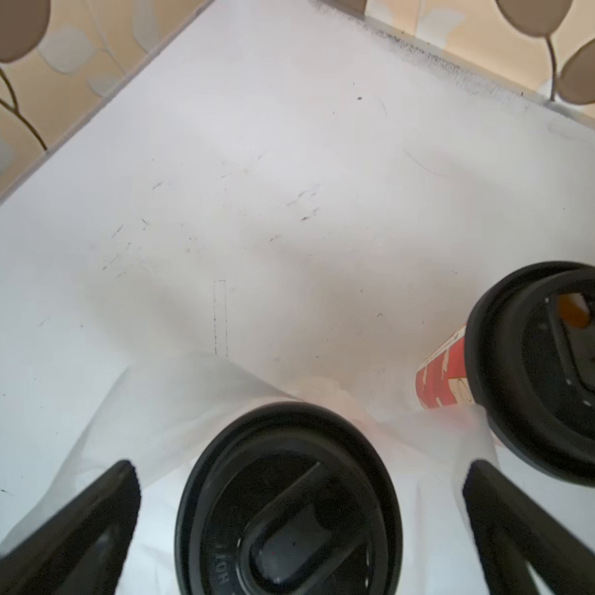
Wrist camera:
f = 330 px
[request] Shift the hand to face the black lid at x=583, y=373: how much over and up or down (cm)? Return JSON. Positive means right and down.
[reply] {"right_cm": 11.4, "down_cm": 0.0}
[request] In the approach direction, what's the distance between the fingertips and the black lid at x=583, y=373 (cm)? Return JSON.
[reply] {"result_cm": 4.5}
